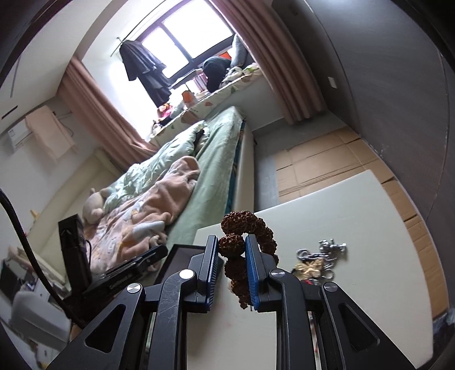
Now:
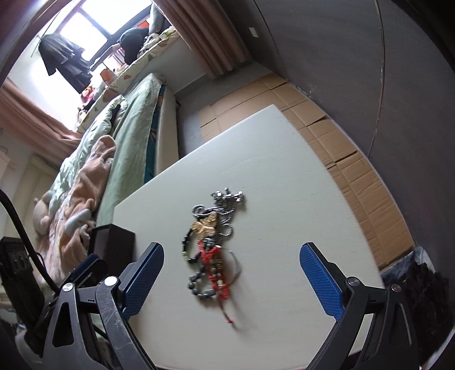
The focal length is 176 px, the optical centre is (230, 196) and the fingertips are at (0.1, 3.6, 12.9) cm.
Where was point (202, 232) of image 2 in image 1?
[308, 273]
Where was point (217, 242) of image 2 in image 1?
[319, 283]
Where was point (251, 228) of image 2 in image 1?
[350, 275]
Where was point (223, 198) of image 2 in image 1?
[331, 247]
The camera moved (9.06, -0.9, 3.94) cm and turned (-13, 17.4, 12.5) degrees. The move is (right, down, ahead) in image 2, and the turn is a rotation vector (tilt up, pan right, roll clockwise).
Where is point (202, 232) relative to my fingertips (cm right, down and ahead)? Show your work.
Match in image 1: (308, 273)
Lens distortion: too large to triangulate
Depth by eye ~ 22.1 cm
Right of the camera ~ -3.5 cm
Down from the camera ~ 4.7 cm
Offset = (right, down, depth) - fingertips = (-3.5, 4.7, 22.1) - (0.1, 3.6, 12.9) = (-3.6, 1.1, 9.2) cm
Between the fingers? no
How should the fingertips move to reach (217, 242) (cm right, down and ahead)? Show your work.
Match in image 1: (319, 283)
Lens distortion: too large to triangulate
Depth by eye ~ 21.3 cm
Right of the camera = (x - centre x) * depth / focal length = (217 - 230) * 21.3 / 176 = -1.6 cm
Down from the camera = (y - centre y) * depth / focal length = (242 - 196) * 21.3 / 176 = 5.6 cm
Offset = (right, down, depth) - fingertips = (-1.6, 5.6, 21.3) - (0.1, 3.6, 12.9) = (-1.7, 2.0, 8.4) cm
Between the fingers? no
